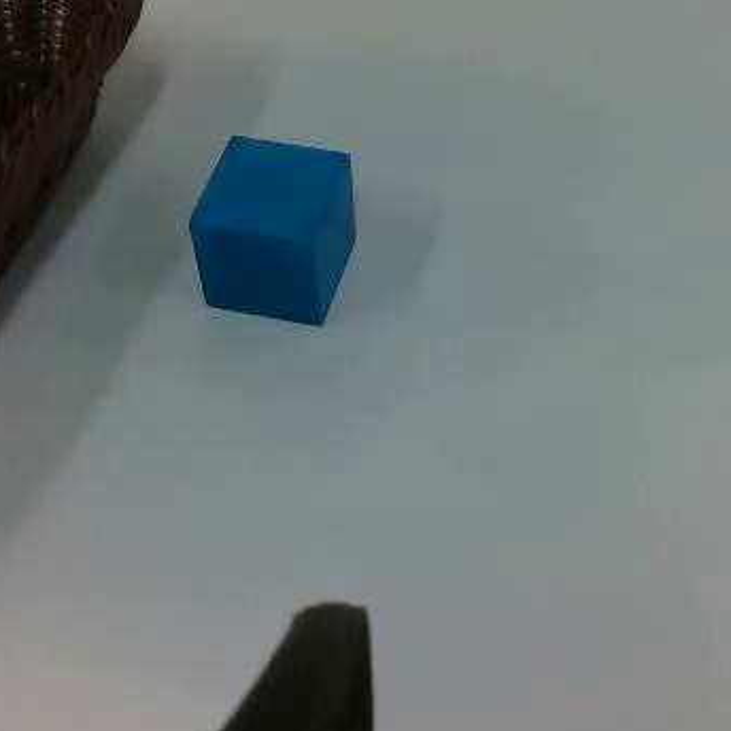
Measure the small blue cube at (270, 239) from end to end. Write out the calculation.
Physical span ≈ 6.6 cm
Edge pixels: (257, 313), (287, 145)
Apparent span = √((287 - 257)² + (313 - 145)²) = 171 px
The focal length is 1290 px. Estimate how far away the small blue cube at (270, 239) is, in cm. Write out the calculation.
Depth = focal length × physical span / apparent span = 1290 × 6.6 / 171 = 49.8 cm
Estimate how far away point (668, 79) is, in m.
0.606
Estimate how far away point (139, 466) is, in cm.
46.6
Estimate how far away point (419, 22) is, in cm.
63.7
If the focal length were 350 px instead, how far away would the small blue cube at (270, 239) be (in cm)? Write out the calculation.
Depth = focal length × physical span / apparent span = 350 × 6.6 / 171 = 13.5 cm
